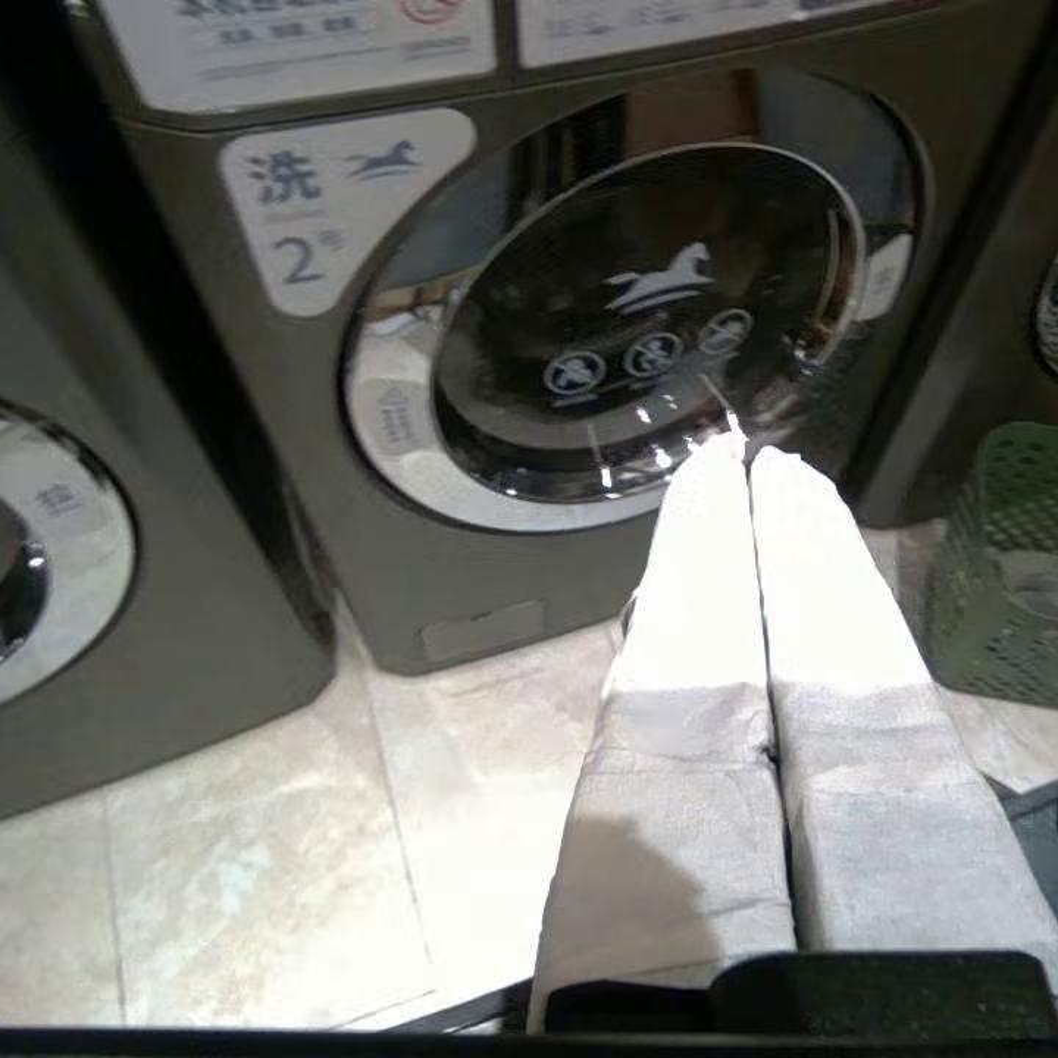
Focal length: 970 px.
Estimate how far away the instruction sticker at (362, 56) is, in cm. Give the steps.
Real span ~ 19.4 cm
Edges: (124, 56), (494, 56)
Apparent span = 494 - 124 = 370 px
Distance = focal length * real span / apparent span = 970 * 19.4 / 370 = 50.9 cm
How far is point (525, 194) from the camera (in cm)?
66.5
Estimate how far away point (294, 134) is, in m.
0.559
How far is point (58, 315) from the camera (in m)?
0.625
